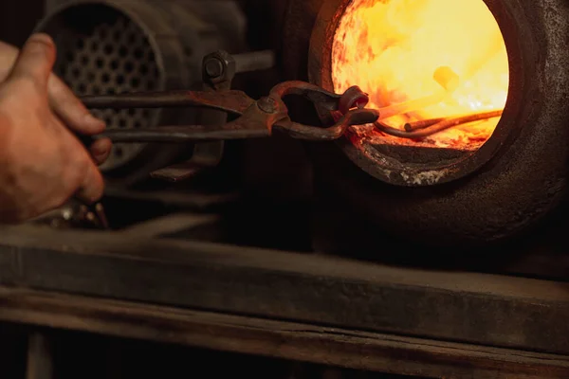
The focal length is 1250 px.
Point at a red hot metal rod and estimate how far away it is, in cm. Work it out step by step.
Position in the image: (437, 125)
Opposite edges: (378, 130), (501, 115)
Apparent size = √((501 − 378)² + (130 − 115)²) = 124 px
Real size ≈ 14.2 cm
Distance from the camera = focal length × real size ÷ apparent size = 1250 × 14.2 ÷ 124 = 143.1 cm
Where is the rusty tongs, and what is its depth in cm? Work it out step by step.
Position in the image: (247, 110)
Opposite edges: (87, 107), (377, 113)
Apparent size = √((377 − 87)² + (113 − 107)²) = 290 px
Real size ≈ 30.8 cm
Distance from the camera = focal length × real size ÷ apparent size = 1250 × 30.8 ÷ 290 = 132.8 cm
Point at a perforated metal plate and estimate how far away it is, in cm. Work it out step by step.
Position in the image: (111, 72)
Opposite edges: (98, 8), (136, 155)
Apparent size = √((136 − 98)² + (155 − 8)²) = 152 px
Real size ≈ 22.1 cm
Distance from the camera = focal length × real size ÷ apparent size = 1250 × 22.1 ÷ 152 = 181.7 cm
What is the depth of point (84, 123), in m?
1.218
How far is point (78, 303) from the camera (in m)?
1.485
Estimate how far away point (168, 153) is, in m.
1.810
